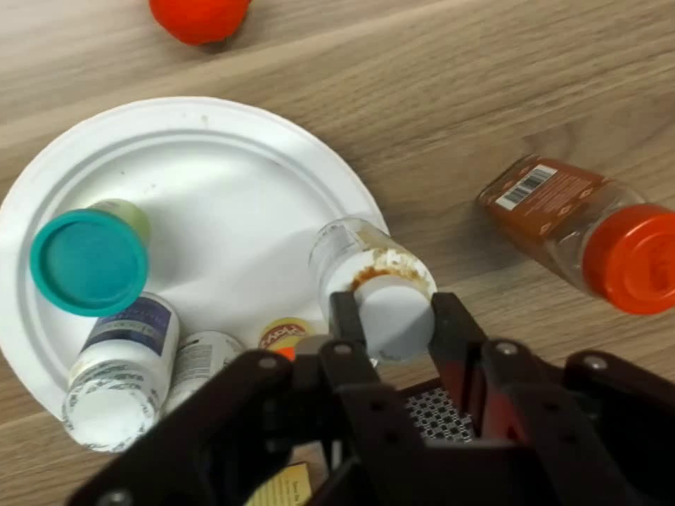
Find the depth of pixel [230, 243]. Use mm. 291 millimeters from the camera.
Is pixel [157, 95] in excess of 500 millimeters from the lens? Reply YES or NO. NO
Depth reading at pixel [467, 336] in mm? Somewhere near 140 millimeters.
